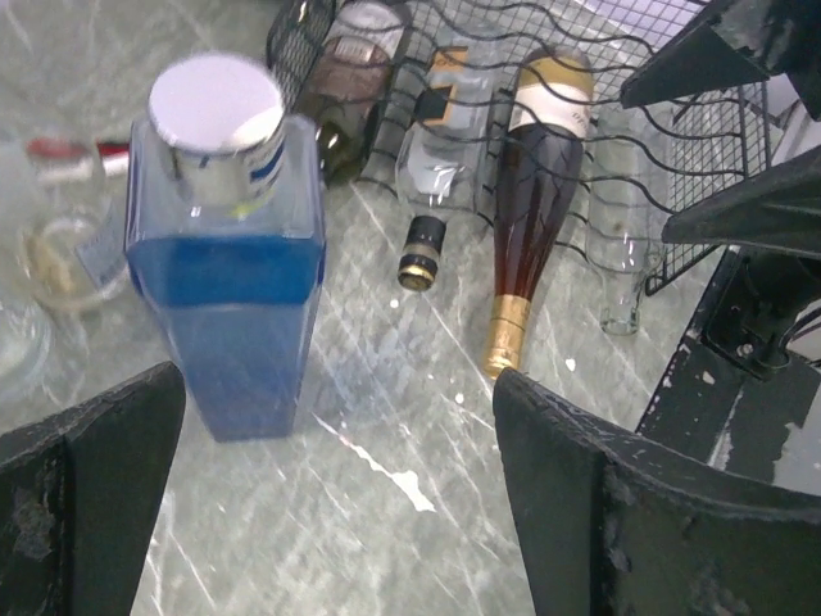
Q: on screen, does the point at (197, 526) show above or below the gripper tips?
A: below
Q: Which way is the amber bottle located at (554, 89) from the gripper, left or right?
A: right
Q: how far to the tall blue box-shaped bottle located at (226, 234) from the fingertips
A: approx. 5.3 cm
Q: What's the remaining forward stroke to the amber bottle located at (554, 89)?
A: approx. 37.9 cm
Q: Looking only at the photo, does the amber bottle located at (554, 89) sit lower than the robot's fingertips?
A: no
